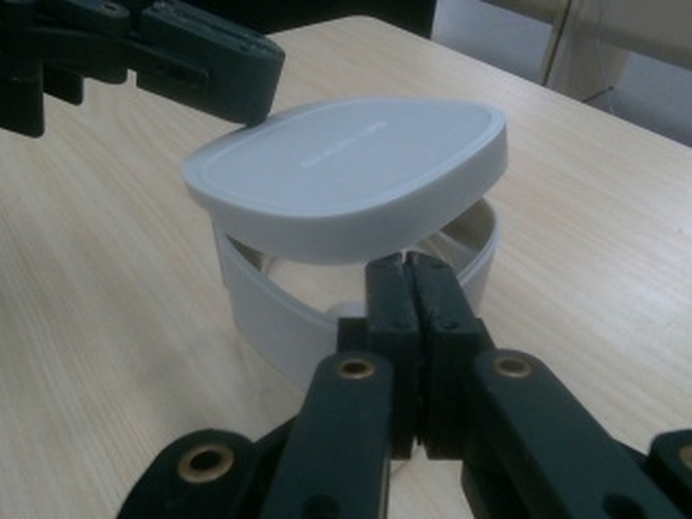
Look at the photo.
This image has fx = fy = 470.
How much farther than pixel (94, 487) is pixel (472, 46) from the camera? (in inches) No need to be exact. 81in.
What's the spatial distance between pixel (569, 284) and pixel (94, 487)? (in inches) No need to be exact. 10in.
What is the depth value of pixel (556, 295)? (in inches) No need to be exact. 10in.
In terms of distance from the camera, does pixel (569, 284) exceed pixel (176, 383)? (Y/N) Y.
